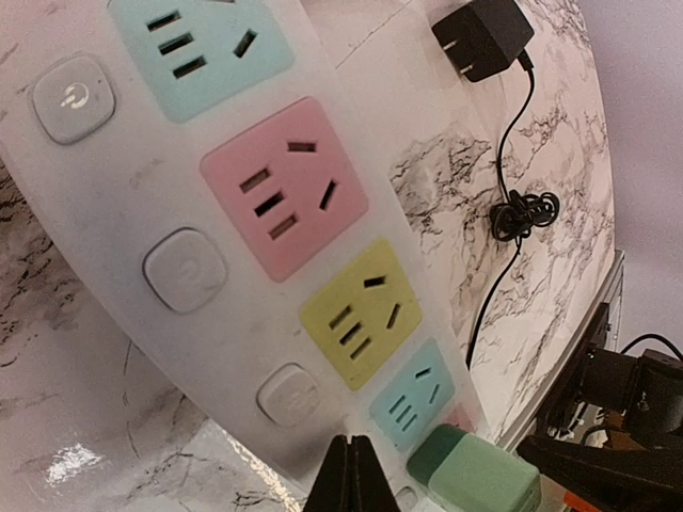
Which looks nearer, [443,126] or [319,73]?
[319,73]

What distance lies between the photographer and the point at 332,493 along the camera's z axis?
0.064 metres

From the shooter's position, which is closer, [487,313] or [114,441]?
[114,441]

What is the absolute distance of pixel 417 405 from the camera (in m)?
0.119

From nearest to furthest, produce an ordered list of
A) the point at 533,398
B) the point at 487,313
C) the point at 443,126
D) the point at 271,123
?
the point at 271,123
the point at 443,126
the point at 487,313
the point at 533,398

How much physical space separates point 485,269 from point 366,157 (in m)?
0.122

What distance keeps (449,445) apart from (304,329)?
0.251ft

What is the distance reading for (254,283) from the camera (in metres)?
0.078

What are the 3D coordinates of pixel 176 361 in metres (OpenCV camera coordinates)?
(-0.037, 0.021, 0.070)

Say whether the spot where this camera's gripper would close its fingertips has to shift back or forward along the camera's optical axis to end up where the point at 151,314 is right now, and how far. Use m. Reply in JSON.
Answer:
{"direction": "back", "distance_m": 0.027}

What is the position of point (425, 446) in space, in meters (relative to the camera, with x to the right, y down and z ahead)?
(0.029, 0.070, 0.123)

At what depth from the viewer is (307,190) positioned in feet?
0.273

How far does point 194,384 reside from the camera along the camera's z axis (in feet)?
0.238

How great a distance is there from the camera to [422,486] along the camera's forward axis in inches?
4.69

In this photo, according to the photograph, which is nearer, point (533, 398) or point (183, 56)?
point (183, 56)

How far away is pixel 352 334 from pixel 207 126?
64 mm

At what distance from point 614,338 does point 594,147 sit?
328 millimetres

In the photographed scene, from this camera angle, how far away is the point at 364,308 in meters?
0.098

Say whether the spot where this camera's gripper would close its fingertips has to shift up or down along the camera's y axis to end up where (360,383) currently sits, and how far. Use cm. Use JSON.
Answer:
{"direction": "up", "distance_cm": 1.8}

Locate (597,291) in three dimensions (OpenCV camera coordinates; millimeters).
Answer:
(293, 33, 354)

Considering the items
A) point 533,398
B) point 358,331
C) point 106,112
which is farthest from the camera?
point 533,398

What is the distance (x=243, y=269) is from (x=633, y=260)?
0.563 metres

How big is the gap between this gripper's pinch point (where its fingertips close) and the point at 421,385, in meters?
0.037

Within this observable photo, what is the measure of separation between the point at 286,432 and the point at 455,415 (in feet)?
0.258

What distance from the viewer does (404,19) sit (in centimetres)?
13.3

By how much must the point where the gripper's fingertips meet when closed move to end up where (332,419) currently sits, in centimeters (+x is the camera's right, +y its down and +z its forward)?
(-0.5, -0.8, 0.3)

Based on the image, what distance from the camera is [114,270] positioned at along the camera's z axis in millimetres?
60
